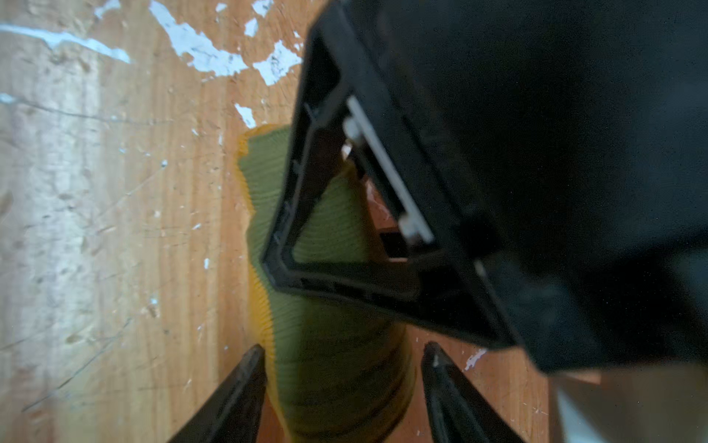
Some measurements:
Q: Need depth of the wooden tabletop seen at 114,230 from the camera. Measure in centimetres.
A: Roughly 9.4 cm from the viewpoint.
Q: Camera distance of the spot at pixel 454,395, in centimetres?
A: Its depth is about 7.0 cm.
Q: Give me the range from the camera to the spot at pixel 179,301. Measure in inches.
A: 4.0 in.
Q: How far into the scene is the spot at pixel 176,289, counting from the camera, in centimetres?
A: Roughly 10.2 cm.
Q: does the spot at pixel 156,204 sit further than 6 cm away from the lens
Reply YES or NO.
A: YES
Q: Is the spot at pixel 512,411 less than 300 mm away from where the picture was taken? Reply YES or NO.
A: YES
